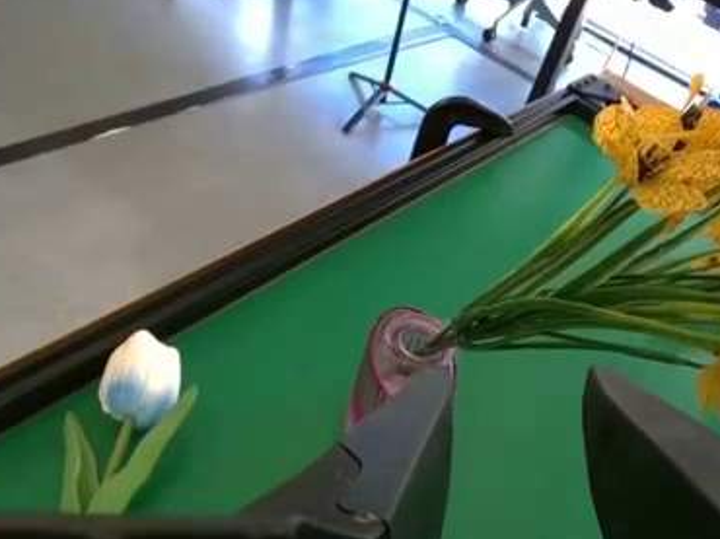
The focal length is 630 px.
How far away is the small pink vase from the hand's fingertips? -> roughly 0.200 meters
